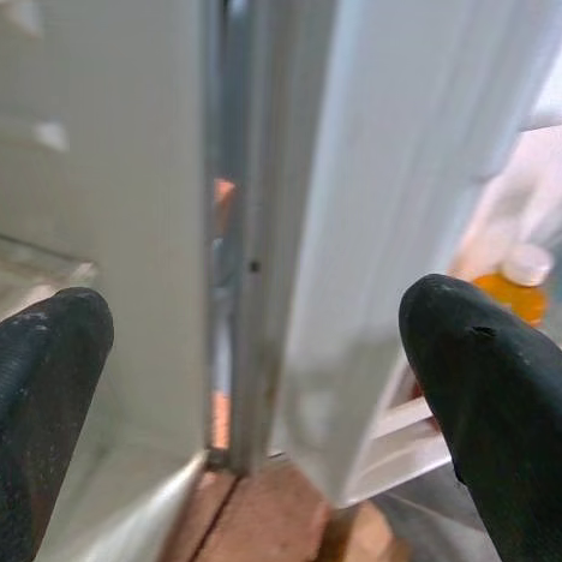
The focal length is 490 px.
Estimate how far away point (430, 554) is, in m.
0.692
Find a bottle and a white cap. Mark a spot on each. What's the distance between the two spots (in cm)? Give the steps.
Bottle: pixel (513, 287), depth ≈ 36.8 cm
White cap: pixel (528, 263), depth ≈ 36.4 cm
Difference across the image ≈ 2.0 cm
Depth difference = 36.8 - 36.4 = 0.4 cm
Straight-line distance = √(difference across the image² + depth difference²) = √(2.0² + 0.4²) = 2.0 cm
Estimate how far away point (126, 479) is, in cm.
45.9
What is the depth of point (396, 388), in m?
0.299
